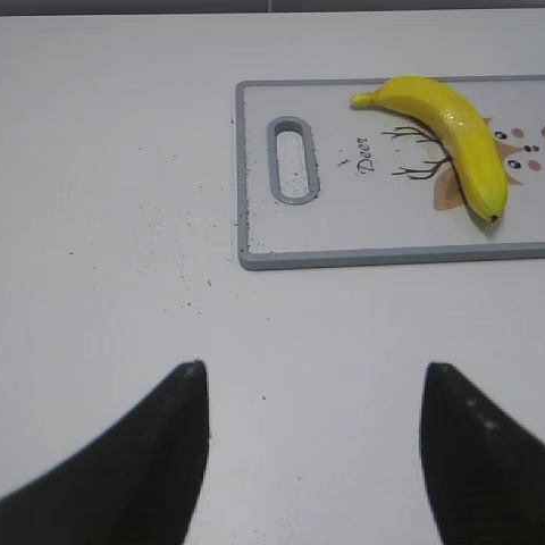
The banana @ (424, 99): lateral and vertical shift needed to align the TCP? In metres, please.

0.099m right; 0.030m up

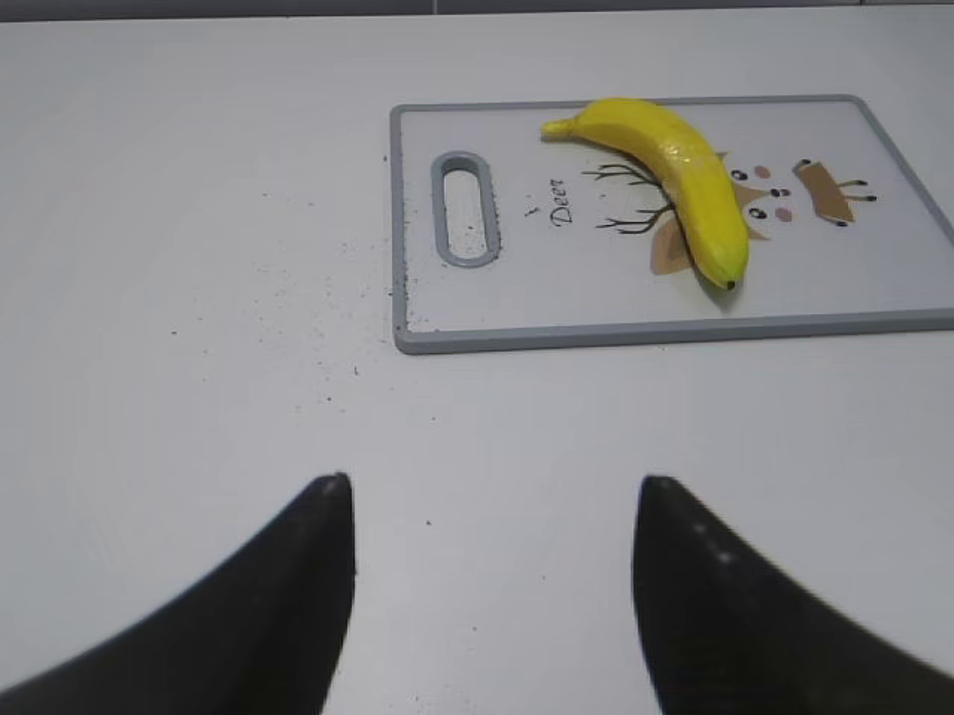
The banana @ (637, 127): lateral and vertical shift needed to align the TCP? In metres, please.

0.099m right; 0.032m up

